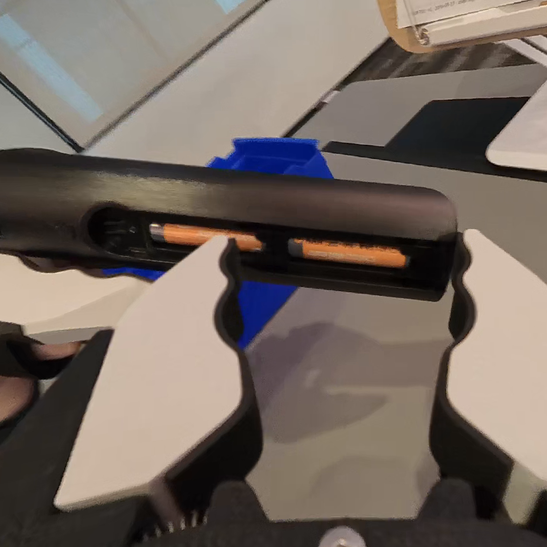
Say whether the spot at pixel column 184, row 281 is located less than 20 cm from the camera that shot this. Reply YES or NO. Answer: YES.
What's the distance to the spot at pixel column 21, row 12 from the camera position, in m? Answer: 2.426 m.
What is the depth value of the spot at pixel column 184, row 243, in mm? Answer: 159 mm.
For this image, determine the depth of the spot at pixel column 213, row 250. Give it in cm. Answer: 12.1 cm.
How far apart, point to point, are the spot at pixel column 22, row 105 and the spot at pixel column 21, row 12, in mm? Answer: 462 mm.
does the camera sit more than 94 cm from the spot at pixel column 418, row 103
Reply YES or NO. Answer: NO.
